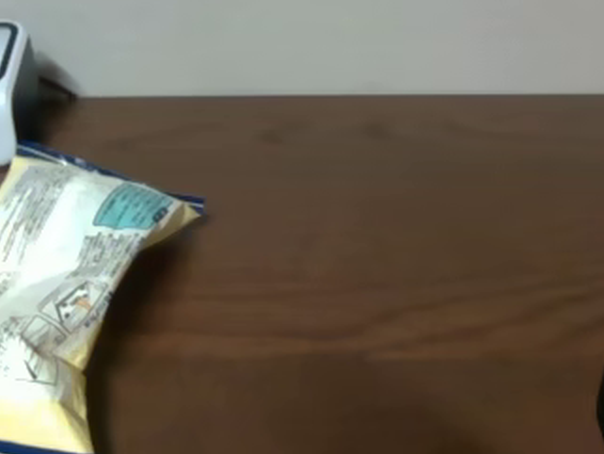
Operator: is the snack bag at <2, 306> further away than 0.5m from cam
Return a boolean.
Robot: False
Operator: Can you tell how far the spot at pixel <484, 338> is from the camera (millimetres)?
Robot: 336mm.
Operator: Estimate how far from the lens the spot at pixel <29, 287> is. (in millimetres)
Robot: 304mm.
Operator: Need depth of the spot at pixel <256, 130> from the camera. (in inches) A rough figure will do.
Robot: 21in.
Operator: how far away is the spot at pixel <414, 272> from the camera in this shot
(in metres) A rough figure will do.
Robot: 0.38m.
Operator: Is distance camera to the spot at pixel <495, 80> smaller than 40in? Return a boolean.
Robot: True
